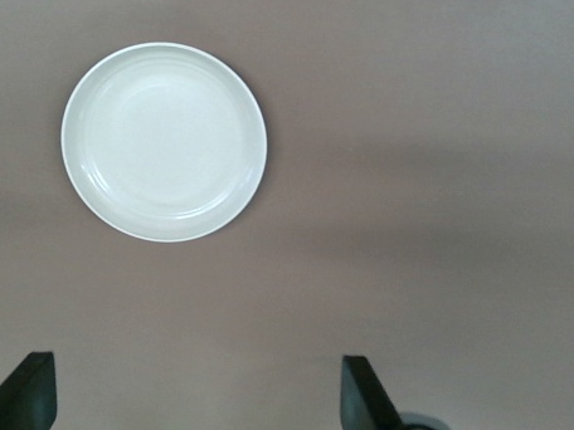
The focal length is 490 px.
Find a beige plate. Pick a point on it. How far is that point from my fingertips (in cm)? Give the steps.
Where the fingertips would meet: at (202, 366), depth ≈ 16.4 cm
Beige plate: at (165, 141), depth ≈ 49.3 cm
Ahead = object depth − fingertip depth = 49.3 − 16.4 = 32.9 cm
Right of the fingertips ≈ -5.9 cm
Down from the fingertips ≈ -10.8 cm
Distance = √(ahead² + right² + down²) = √(32.9² + (-5.9)² + (-10.8)²) = 35.1 cm
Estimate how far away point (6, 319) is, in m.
0.565
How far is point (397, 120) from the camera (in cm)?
48.8
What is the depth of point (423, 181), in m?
0.506
